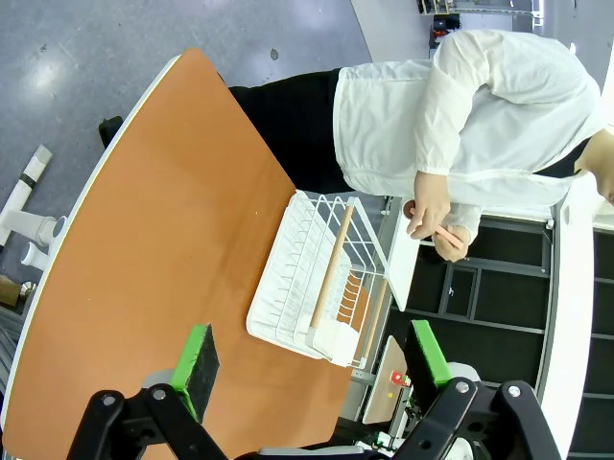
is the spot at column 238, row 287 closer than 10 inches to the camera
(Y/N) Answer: N
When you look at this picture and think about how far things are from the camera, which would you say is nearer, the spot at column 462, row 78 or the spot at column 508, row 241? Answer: The spot at column 462, row 78
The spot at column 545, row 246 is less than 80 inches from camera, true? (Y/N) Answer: N
